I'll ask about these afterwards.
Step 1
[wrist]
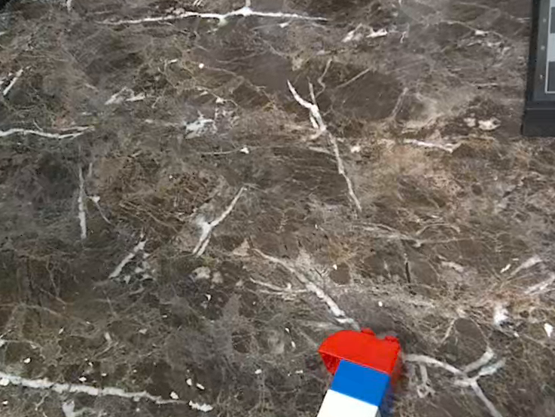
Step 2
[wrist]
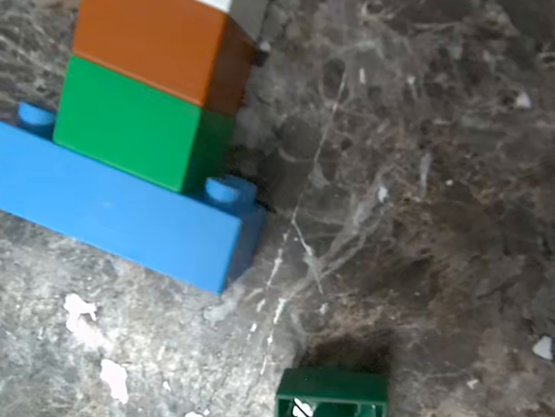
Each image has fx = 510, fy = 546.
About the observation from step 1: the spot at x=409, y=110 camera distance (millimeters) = 451
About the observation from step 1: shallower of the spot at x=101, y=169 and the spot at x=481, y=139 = spot at x=481, y=139
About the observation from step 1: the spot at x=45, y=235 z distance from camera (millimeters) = 478
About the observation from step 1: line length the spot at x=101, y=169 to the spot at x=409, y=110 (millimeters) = 291
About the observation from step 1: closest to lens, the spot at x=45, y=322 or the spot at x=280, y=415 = spot at x=280, y=415
